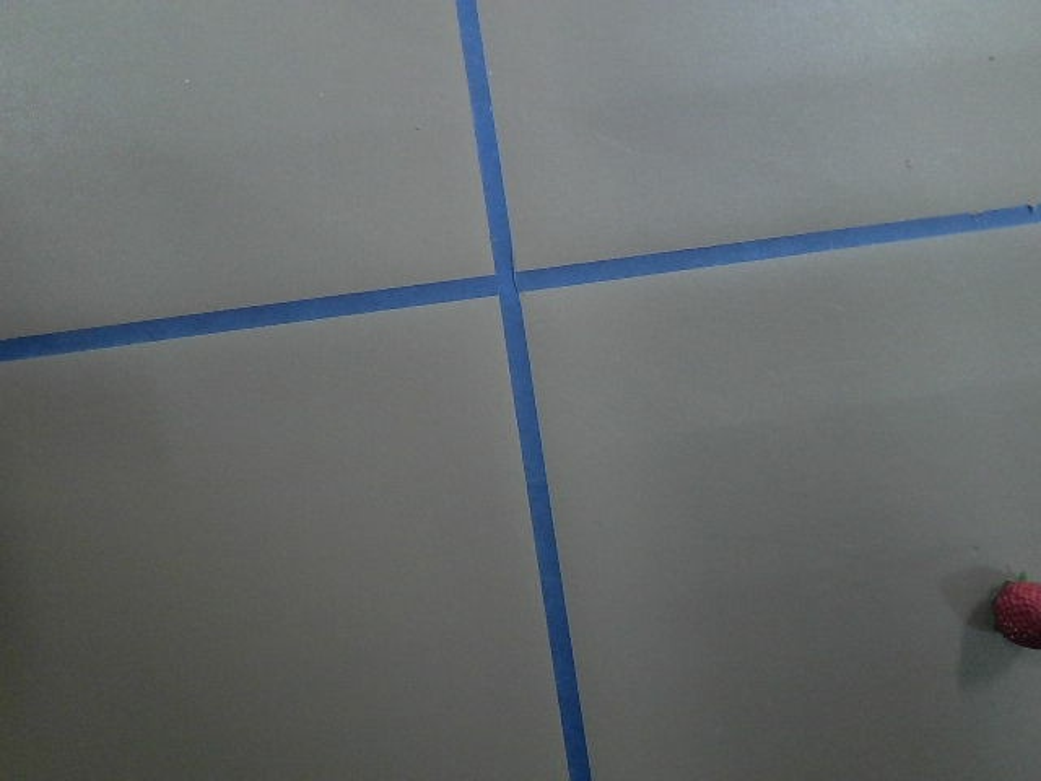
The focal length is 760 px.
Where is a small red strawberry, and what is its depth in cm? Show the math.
Pixel: (1017, 602)
Edges: (1017, 581), (1017, 643)
Span in the image = 643 - 581 = 62 px
Physical span: about 2.8 cm
Distance from the camera = focal length * physical span / span in the image = 760 * 2.8 / 62 = 34.3 cm
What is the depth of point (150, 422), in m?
0.34
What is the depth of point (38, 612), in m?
0.33
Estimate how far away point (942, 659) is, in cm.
35.9
